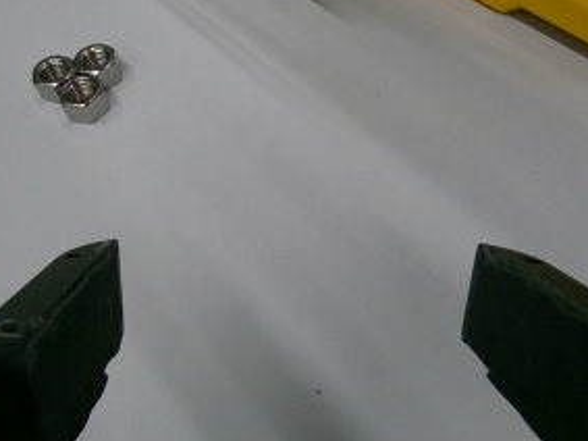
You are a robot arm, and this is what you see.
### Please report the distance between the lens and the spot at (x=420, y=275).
That's 7.1 inches.

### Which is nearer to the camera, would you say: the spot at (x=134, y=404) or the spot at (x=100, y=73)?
Closer: the spot at (x=134, y=404)

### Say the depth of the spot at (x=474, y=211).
About 7.7 inches from the camera.

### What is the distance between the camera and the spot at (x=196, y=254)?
That's 7.2 inches.

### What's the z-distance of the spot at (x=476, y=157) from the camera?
The camera is 8.2 inches from the spot at (x=476, y=157).

